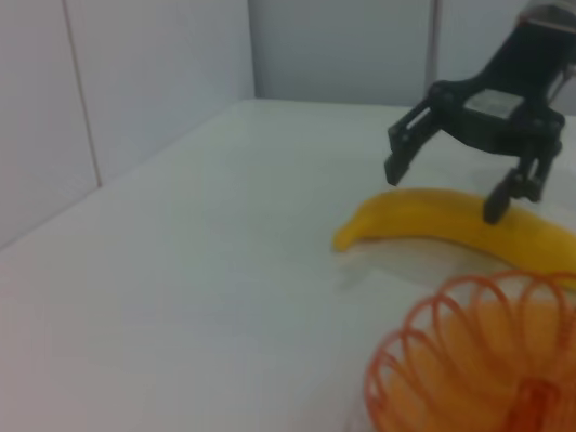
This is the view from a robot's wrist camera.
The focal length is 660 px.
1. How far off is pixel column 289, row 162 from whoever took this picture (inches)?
roughly 26 inches
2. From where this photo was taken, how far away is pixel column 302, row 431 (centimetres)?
roughly 32 centimetres
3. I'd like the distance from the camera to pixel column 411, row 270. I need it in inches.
roughly 18 inches
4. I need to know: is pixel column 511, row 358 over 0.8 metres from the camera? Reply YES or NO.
NO
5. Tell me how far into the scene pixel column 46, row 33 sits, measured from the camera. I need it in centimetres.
roughly 53 centimetres
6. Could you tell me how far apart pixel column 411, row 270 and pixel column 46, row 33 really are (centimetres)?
roughly 34 centimetres
